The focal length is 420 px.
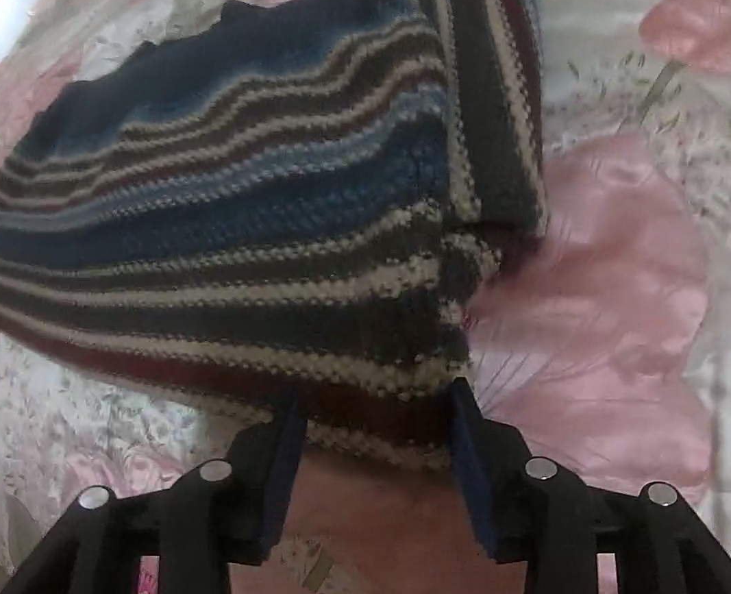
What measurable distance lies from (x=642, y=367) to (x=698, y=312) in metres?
0.026

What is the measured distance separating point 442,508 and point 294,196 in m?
0.125

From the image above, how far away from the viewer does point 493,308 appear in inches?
5.23

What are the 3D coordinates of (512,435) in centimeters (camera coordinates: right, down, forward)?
(3.4, 3.2, 8.9)

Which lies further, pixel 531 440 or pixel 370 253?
pixel 370 253

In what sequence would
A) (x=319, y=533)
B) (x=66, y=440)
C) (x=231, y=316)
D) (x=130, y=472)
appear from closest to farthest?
(x=319, y=533), (x=231, y=316), (x=130, y=472), (x=66, y=440)

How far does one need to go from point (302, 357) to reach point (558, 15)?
204mm

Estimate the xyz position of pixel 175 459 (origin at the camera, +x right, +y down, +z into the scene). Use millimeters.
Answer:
(-92, 79, 178)

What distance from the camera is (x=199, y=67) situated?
0.233 metres

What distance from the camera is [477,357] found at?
12.9cm

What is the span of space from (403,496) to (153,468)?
5.27 inches

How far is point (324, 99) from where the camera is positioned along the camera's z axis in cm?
17.3

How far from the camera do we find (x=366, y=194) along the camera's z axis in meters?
0.142

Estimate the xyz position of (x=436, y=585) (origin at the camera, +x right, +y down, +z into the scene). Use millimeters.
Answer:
(22, 92, 110)

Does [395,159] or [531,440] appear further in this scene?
[395,159]

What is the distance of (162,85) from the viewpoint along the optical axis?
0.808 feet

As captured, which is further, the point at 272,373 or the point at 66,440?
the point at 66,440

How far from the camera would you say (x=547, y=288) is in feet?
0.415

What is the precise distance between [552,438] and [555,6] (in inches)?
8.12

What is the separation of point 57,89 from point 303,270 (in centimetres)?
52.1

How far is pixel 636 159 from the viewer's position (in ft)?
0.410

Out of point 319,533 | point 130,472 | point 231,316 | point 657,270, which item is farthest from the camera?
point 130,472

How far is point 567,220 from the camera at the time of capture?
0.439ft
